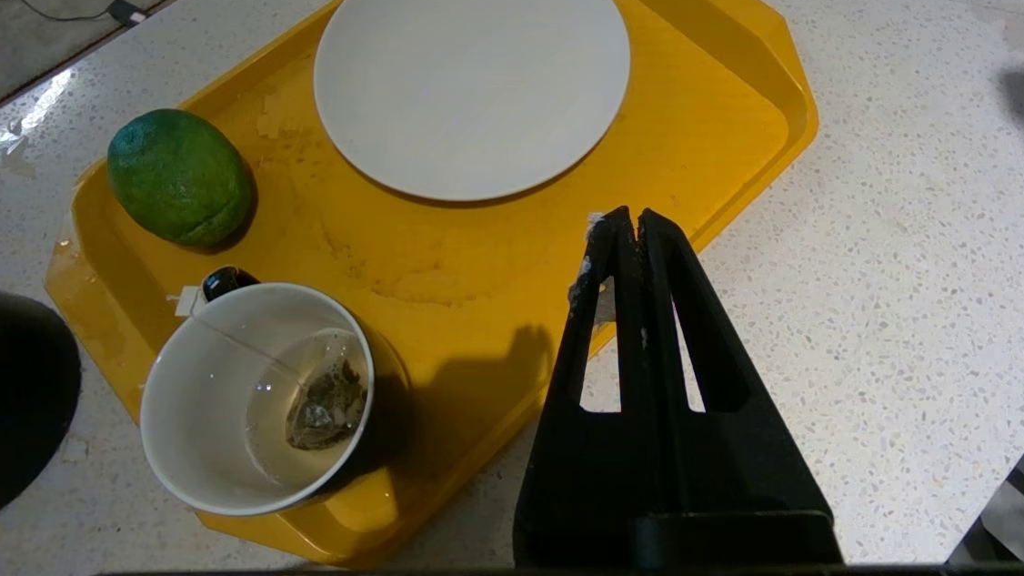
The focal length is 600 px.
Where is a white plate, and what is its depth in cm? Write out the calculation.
Location: (470, 67)
Opposite edges: (313, 84), (630, 57)
Apparent span = √((630 - 313)² + (84 - 57)²) = 318 px
True span ≈ 20.3 cm
Depth = focal length × true span / apparent span = 600 × 20.3 / 318 = 38.3 cm
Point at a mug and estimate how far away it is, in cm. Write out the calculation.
Location: (216, 467)
Opposite edges: (257, 284), (257, 515)
Apparent span = 515 - 284 = 231 px
True span ≈ 9.4 cm
Depth = focal length × true span / apparent span = 600 × 9.4 / 231 = 24.4 cm
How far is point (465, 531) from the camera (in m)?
0.300
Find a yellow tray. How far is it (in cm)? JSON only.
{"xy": [725, 104], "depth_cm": 39.6}
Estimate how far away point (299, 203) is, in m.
0.368
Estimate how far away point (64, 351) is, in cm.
32.5
